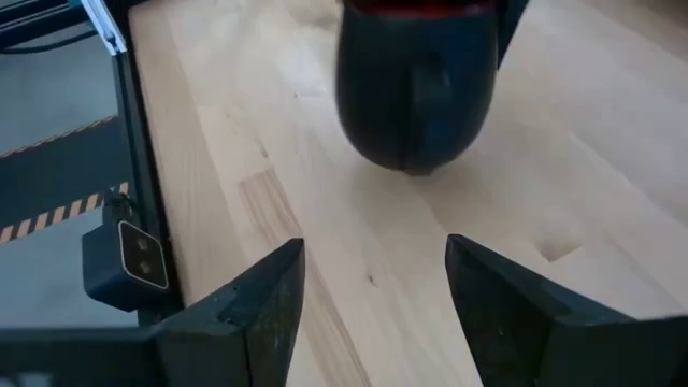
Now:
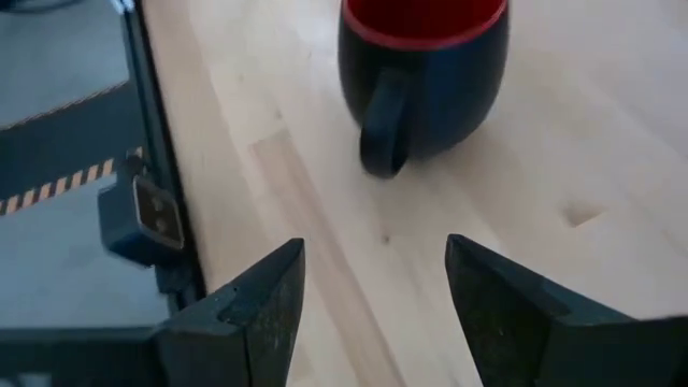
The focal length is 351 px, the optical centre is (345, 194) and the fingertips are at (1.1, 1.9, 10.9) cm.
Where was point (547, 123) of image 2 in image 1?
[522, 158]
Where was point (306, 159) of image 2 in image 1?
[291, 198]
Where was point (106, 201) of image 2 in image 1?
[90, 241]
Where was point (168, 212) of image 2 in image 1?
[153, 254]
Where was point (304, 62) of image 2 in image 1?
[292, 102]
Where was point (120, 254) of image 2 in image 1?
[101, 300]
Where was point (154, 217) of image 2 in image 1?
[138, 259]
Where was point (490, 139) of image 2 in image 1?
[469, 172]
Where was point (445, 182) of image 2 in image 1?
[425, 208]
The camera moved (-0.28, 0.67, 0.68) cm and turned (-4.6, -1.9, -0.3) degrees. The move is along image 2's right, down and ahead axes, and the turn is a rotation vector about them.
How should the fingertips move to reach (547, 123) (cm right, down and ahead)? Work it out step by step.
Same point in image 1: (522, 158)
Lens distortion: small
Without the rotation = (522, 158) rotated by (4.6, 1.9, 0.3) degrees = (539, 129)
Disparity in x = 539 − 547 = -8 px, too small to triangulate
Depth ≈ 26.3 cm
Right of the camera ≈ 15.3 cm
Down from the camera ≈ -5.4 cm
Offset = (right, down, depth) − fingertips = (15.3, -5.4, 26.3) − (1.1, 1.9, 10.9) = (14.2, -7.3, 15.4) cm
Would closing now pinch that exact spot? no
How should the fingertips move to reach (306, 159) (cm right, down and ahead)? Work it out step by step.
Same point in image 1: (291, 198)
Lens distortion: small, but there's too little parallax to triangulate reliably
Depth ≈ 27.9 cm
Right of the camera = (x − centre x) × depth ÷ focal length = (306 − 345) × 27.9 ÷ 351 = -3.1 cm
Down from the camera = (y − centre y) × depth ÷ focal length = (159 − 194) × 27.9 ÷ 351 = -2.8 cm
Offset = (right, down, depth) − fingertips = (-3.1, -2.8, 27.9) − (1.1, 1.9, 10.9) = (-4.2, -4.7, 17.0) cm
Would closing now pinch that exact spot? no
